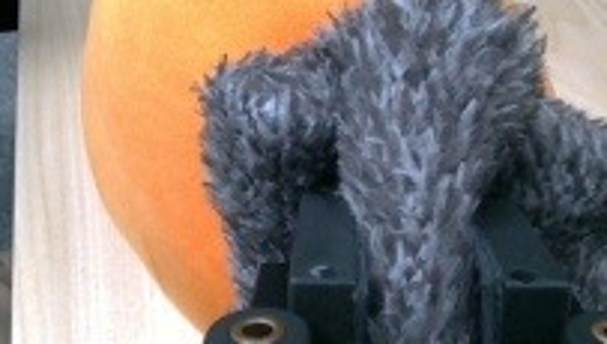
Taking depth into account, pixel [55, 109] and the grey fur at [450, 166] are 26.7 centimeters apart.
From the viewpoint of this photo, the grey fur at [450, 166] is 8.2 centimeters away.
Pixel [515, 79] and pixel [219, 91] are 4.2 centimeters apart.
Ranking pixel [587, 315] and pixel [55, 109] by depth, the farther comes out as pixel [55, 109].
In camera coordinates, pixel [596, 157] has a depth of 8.9 centimeters.
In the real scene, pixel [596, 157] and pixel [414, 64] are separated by 2.9 centimeters, point to point.
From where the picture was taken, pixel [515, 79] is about 9.0 centimeters away.
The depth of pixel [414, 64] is 8.8 centimeters.
